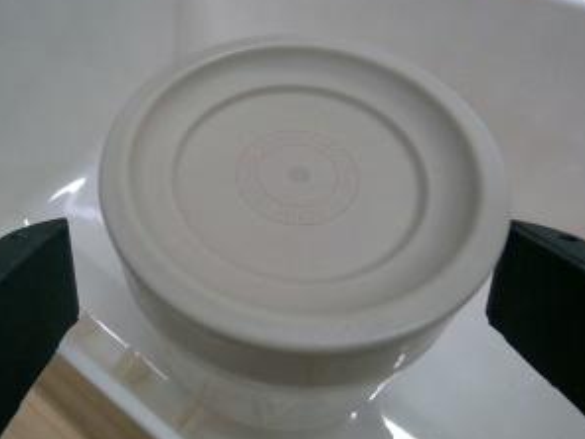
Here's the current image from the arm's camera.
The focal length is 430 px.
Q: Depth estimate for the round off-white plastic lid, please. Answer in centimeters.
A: 8.8 centimeters or so.
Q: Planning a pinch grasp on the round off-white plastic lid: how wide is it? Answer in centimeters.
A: Close to 7.5 centimeters.
